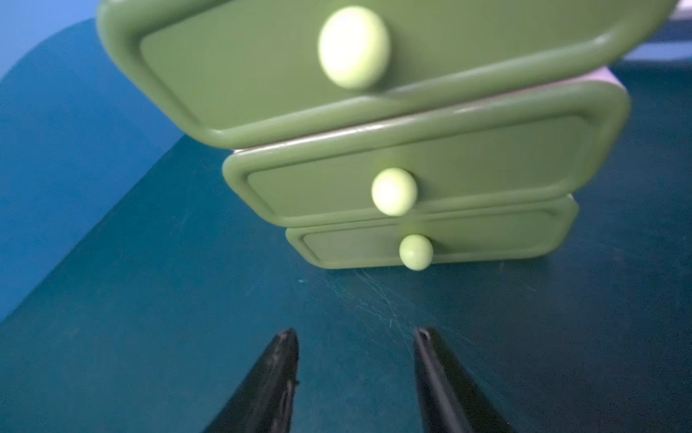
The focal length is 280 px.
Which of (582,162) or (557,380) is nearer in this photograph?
(582,162)

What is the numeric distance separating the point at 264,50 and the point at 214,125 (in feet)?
0.152

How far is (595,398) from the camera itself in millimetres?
164

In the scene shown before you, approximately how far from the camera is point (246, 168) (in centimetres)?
14.6

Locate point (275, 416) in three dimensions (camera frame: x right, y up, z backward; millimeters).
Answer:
(-20, -52, -80)

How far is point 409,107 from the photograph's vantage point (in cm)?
11.0

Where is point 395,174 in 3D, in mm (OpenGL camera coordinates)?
(25, 20, -136)

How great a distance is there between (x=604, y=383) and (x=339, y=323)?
0.562ft

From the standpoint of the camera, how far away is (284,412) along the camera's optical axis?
0.085m

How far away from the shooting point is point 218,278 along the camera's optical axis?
305 millimetres

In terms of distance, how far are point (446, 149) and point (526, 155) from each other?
3.6 centimetres

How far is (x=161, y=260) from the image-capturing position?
35.0 cm

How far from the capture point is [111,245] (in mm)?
404

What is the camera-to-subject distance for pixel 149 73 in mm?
108

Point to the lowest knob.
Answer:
(416,251)

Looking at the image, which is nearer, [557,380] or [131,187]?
[557,380]

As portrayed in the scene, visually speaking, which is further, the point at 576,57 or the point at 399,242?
the point at 399,242

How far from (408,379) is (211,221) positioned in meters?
0.292
